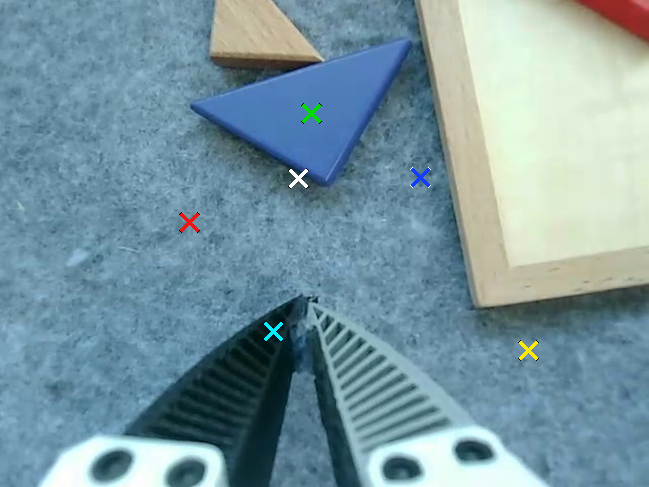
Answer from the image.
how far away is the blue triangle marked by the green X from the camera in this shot 127 mm.
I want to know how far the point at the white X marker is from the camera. 136 mm.
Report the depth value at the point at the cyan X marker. 115 mm.
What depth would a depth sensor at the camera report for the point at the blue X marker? 132 mm.
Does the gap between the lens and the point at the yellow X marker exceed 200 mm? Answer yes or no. No.
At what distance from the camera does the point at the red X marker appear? 139 mm.
